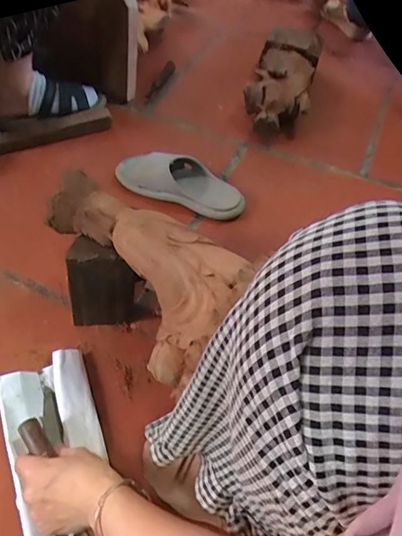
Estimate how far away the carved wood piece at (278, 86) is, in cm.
106.3
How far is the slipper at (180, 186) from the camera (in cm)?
83.7
